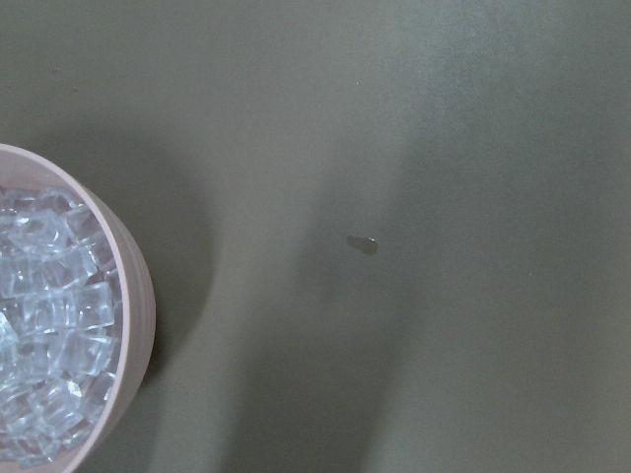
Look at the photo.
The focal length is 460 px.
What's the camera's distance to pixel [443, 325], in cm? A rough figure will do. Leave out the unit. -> 30
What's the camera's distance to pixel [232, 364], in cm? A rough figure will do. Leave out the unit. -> 31
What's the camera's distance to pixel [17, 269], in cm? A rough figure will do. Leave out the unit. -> 28
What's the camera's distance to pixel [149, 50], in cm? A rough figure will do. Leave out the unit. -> 35
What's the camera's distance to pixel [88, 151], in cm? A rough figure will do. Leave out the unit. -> 35
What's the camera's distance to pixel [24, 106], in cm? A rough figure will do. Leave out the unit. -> 36
